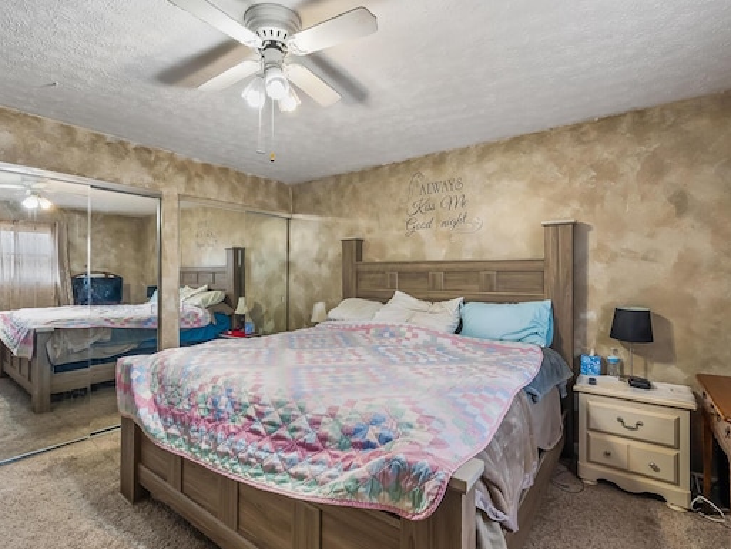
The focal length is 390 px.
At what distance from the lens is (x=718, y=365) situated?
2.50m

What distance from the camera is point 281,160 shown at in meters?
3.68

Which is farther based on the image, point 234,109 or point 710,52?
point 234,109

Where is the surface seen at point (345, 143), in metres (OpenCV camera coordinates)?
(-0.18, -1.10, 3.25)

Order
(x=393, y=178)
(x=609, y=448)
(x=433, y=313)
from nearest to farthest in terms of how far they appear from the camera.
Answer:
(x=609, y=448), (x=433, y=313), (x=393, y=178)

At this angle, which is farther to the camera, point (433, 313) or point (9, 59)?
point (433, 313)

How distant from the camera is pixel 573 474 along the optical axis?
262 cm

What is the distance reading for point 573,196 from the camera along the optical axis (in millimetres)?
2935

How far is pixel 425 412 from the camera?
132 cm

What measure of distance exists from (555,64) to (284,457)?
7.47ft

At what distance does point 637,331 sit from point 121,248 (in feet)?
12.4

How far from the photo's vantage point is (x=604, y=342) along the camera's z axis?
282 centimetres

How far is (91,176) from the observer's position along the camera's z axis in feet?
9.34

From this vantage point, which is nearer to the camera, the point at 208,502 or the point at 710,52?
the point at 208,502

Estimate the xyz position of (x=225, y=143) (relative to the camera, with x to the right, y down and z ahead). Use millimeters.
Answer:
(-1169, -1093, 3153)

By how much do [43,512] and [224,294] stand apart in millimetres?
2202

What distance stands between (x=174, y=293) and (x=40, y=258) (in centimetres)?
103

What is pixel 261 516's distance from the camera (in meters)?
1.51

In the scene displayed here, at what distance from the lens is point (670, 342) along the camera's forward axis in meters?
2.62

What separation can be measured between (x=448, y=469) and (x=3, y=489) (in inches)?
105

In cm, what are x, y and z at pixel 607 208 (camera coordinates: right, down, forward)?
(165, -45, 281)

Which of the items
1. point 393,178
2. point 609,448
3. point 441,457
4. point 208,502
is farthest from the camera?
point 393,178

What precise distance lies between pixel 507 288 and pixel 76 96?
128 inches
